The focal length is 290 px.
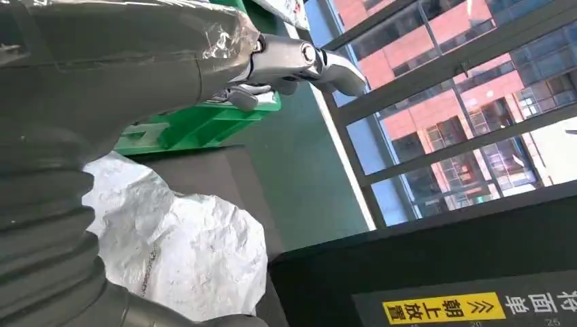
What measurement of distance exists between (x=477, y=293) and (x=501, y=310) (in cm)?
1.8

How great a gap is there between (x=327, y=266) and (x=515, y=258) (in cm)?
15.8

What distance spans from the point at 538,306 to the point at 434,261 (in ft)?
0.234

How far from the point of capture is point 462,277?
23.2 centimetres

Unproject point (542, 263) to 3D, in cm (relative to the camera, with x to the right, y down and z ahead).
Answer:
(17.7, 7.0, 20.4)

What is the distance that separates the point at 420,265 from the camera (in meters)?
0.248

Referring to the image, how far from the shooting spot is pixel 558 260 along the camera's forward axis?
199mm

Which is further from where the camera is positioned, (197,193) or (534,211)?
(197,193)

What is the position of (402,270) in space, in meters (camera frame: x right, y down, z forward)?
(0.097, 0.093, 0.256)

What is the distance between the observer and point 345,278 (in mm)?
287

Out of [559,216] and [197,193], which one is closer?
[559,216]

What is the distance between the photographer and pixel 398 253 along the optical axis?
257 mm

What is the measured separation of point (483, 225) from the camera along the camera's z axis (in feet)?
0.724

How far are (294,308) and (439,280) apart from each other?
16.0 centimetres

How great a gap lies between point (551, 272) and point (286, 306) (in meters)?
0.245

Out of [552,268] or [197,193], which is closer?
[552,268]

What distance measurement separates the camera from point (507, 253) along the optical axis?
0.214m

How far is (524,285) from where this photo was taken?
0.211 m

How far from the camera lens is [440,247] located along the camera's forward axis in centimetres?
23.8

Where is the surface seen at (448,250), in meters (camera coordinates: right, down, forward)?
(0.126, 0.069, 0.235)
